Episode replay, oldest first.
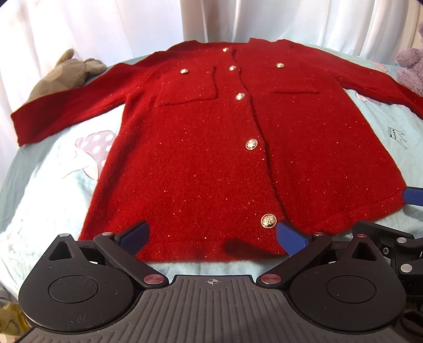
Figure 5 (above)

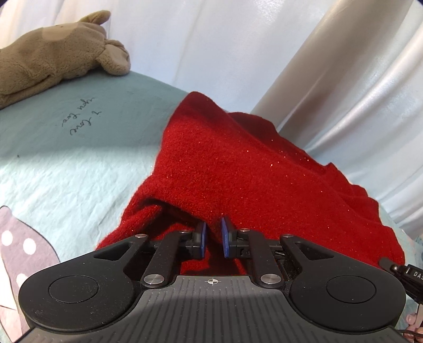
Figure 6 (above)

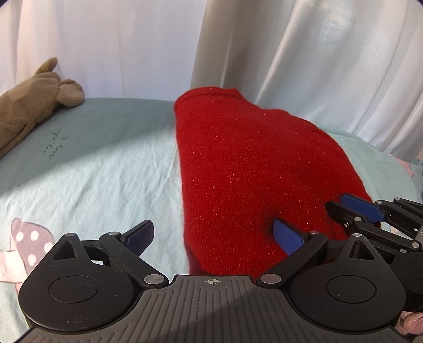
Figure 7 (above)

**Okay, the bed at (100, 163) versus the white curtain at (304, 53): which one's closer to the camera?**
The nearer one is the bed.

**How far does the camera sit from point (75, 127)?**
The depth is 33.9cm.

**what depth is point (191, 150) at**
The camera is 21.7cm from point (191, 150).

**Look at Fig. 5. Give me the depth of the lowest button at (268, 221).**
Roughly 21.1cm from the viewpoint.

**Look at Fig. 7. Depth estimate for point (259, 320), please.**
I'd say 4.2cm.

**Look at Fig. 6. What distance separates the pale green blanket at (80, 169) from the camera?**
18.3cm, roughly.

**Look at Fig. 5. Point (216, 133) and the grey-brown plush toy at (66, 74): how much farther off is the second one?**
That's about 13.3cm.

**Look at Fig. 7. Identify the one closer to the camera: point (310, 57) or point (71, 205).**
Point (71, 205) is closer to the camera.

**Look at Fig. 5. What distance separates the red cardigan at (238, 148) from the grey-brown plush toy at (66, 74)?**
roughly 56.8cm

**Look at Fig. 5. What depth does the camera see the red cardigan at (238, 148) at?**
I'd say 27.3cm.

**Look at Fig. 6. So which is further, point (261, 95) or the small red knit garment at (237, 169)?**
Point (261, 95) lies farther out.

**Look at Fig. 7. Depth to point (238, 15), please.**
Depth: 29.1cm.

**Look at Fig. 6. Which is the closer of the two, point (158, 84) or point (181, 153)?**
Point (181, 153) sits closer.

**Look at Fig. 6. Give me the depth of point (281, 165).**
Close to 26.4cm.

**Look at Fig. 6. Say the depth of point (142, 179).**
20.2cm or so.

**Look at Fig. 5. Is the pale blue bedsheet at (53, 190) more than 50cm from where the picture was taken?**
no

